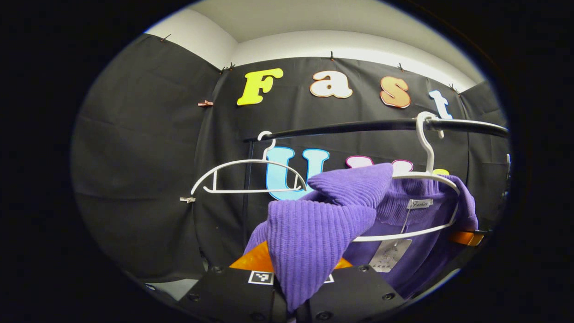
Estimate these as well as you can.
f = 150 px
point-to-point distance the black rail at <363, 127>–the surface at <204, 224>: 110.1 cm.
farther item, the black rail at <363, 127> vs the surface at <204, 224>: The surface at <204, 224>.
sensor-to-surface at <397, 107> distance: 57.3 cm.
